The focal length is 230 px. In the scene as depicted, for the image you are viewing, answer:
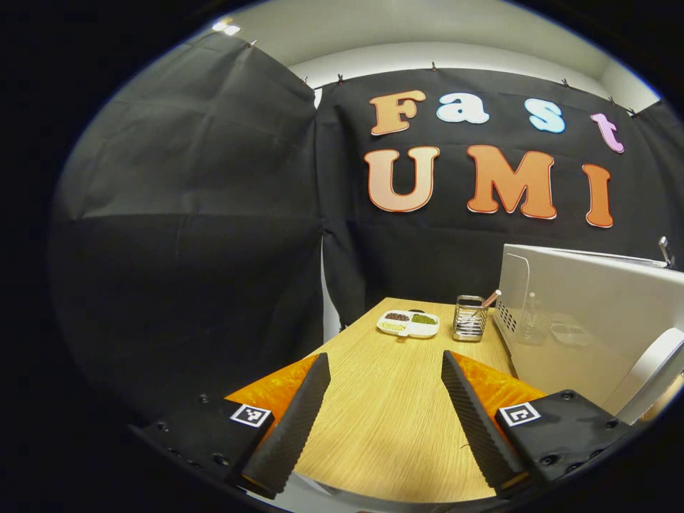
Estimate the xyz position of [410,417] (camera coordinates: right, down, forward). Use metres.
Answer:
(0.079, 0.248, 0.225)

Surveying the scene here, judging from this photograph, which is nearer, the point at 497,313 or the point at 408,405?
the point at 408,405

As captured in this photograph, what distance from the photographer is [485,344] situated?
0.430 meters

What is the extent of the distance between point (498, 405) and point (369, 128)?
3.817 feet

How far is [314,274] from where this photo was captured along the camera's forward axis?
38.67 inches

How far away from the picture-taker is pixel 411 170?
84.9 centimetres

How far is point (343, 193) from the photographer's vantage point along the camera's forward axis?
3.391 ft

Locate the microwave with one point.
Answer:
(604, 313)

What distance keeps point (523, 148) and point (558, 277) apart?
0.775 m

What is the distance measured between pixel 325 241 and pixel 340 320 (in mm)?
460

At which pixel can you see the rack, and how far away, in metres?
[469, 318], 0.468 metres

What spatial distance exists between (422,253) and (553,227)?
55.4 centimetres

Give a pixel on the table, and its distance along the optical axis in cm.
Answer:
[383,414], 23.8 cm

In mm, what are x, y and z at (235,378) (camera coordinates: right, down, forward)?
(-384, 456, 611)

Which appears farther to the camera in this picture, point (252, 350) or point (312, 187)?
point (312, 187)

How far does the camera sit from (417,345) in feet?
1.499

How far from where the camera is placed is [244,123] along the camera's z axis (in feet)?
2.097

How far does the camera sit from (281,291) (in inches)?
32.38

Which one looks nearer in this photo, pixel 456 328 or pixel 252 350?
pixel 456 328

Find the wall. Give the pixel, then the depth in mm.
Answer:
(197, 236), 540 mm

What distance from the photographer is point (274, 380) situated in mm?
105
